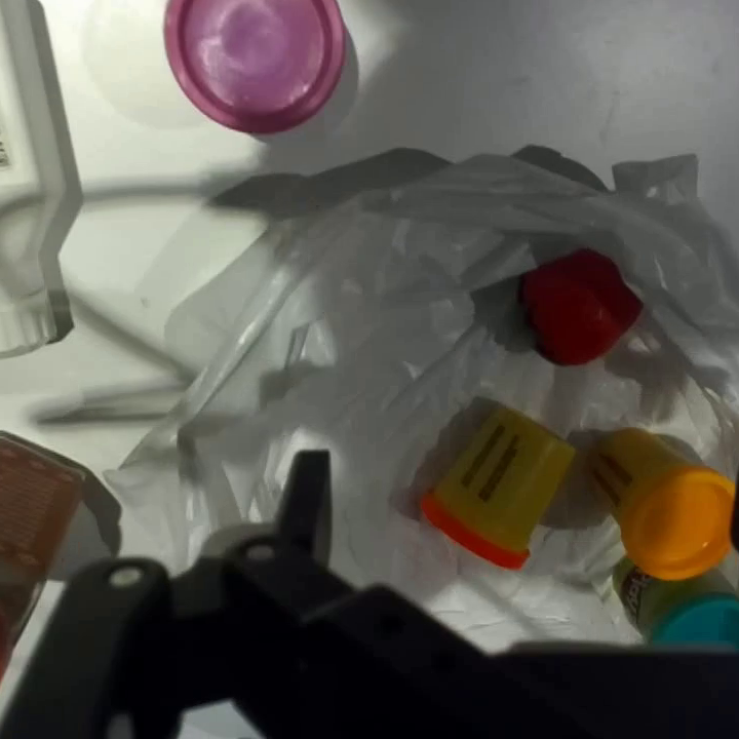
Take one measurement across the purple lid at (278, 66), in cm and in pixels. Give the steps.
Actual size: about 4.9 cm
Edge pixels: (171, 66), (342, 66)
Apparent size = 342 - 171 = 171 px
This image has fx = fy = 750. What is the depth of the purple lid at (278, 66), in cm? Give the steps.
Depth = focal length * actual size / apparent size = 750 * 4.9 / 171 = 21.5 cm
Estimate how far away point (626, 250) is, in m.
0.240
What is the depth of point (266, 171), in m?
0.281
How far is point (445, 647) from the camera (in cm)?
8.8
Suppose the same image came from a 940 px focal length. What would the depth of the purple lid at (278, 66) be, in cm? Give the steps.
Depth = focal length * actual size / apparent size = 940 * 4.9 / 171 = 26.9 cm
